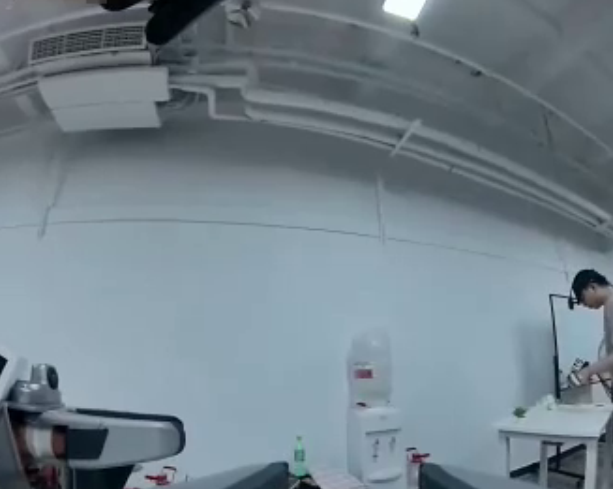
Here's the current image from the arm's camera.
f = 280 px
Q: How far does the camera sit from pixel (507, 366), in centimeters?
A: About 190.6 centimeters from the camera.
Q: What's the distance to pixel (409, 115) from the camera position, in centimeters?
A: It's roughly 255.4 centimeters from the lens.
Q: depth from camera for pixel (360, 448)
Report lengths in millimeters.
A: Depth: 1321 millimeters.
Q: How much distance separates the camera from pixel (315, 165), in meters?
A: 2.390 meters, roughly.
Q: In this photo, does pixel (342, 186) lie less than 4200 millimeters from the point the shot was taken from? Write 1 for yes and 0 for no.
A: 1
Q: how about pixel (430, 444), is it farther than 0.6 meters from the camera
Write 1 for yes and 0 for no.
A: 1
